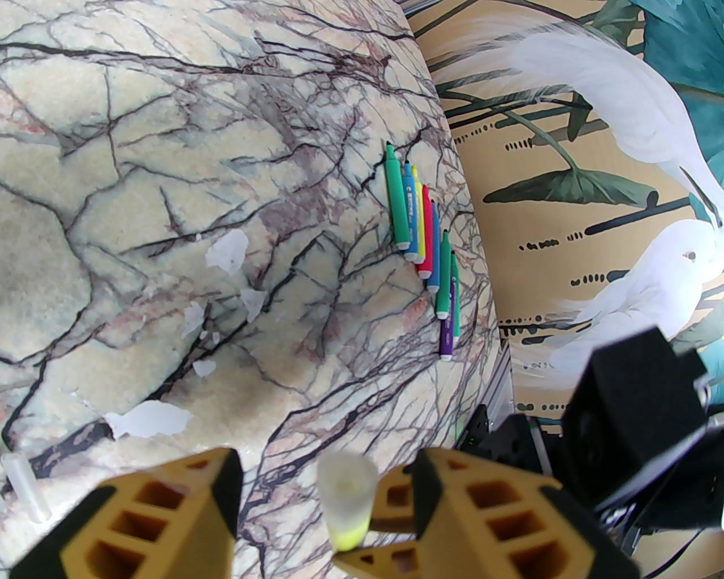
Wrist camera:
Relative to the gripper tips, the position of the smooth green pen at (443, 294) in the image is higher.
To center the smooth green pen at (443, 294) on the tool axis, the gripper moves 0.158 meters right and 0.137 meters down.
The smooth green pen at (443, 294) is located 0.382 meters from the end effector's fingertips.
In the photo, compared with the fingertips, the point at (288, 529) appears lower.
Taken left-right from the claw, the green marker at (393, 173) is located 0.089 meters right.
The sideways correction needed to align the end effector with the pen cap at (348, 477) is 0.009 meters right.
